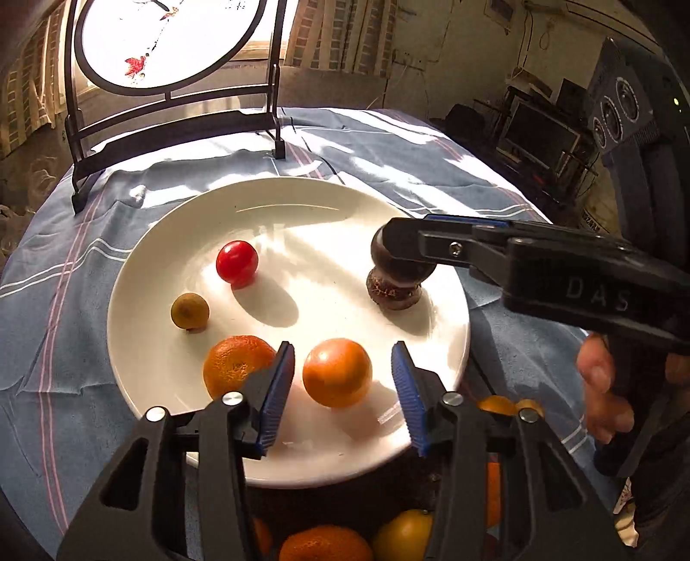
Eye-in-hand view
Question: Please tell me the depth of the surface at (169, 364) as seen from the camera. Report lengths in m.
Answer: Approx. 0.139 m

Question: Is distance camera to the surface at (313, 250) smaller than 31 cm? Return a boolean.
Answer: True

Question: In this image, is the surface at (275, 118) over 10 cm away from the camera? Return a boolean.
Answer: True

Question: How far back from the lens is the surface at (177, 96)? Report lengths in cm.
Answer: Approx. 27.3 cm

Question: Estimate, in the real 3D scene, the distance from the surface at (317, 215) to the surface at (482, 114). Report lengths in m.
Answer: Approx. 1.490 m

